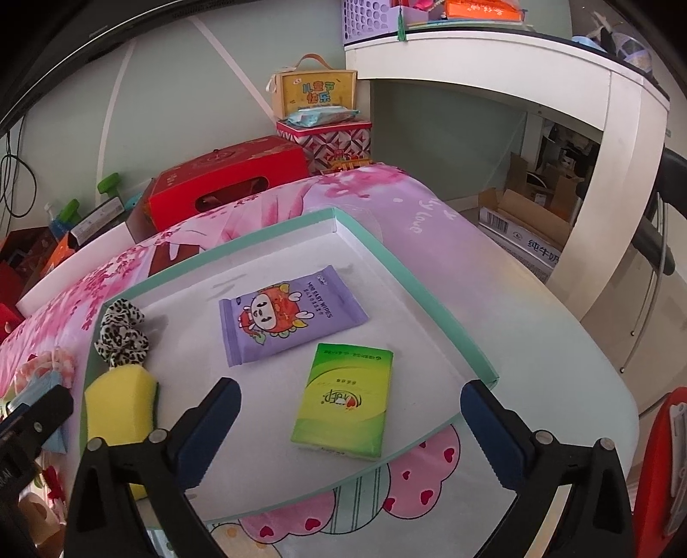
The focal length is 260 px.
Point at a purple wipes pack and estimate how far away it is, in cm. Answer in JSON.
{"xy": [275, 318], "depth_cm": 17.8}
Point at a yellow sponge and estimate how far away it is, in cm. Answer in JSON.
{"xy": [129, 386], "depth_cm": 13.1}
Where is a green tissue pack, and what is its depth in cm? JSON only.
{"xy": [342, 413], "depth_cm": 12.9}
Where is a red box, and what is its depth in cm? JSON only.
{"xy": [232, 173], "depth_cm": 42.8}
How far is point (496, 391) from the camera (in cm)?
15.5
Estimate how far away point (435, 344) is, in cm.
17.9
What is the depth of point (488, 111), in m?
0.86
